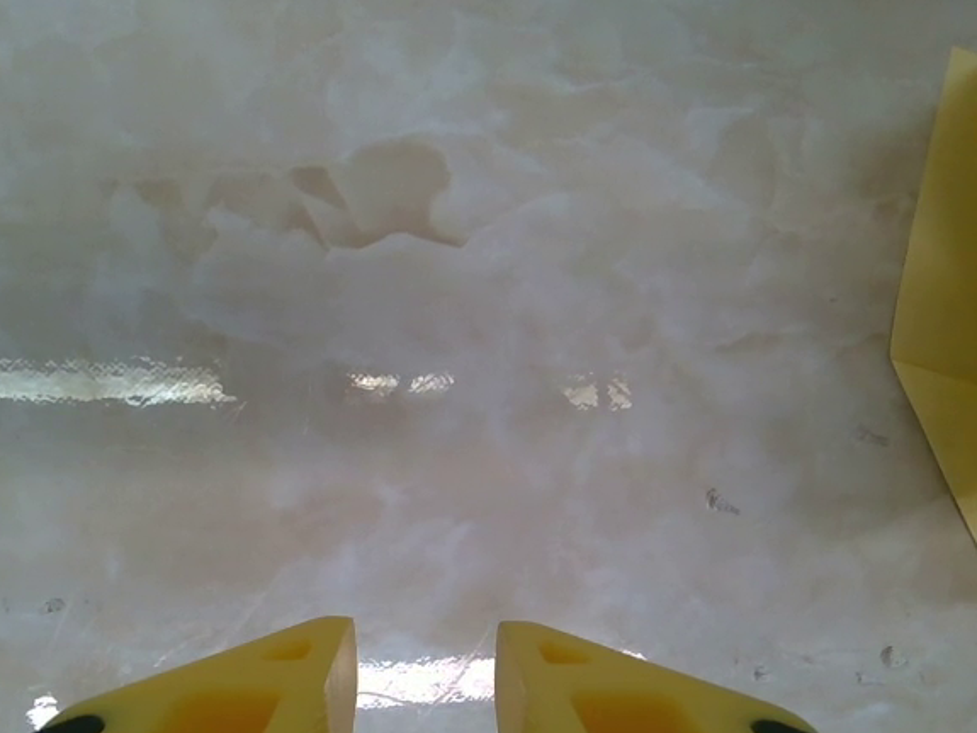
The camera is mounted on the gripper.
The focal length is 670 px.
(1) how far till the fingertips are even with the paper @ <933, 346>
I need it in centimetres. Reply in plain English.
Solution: Measured along the approach axis, the fingertips are short of the paper @ <933, 346> by 12.4 cm.
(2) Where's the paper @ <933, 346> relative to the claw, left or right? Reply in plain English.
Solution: From the hand's current position, the paper @ <933, 346> is to the right.
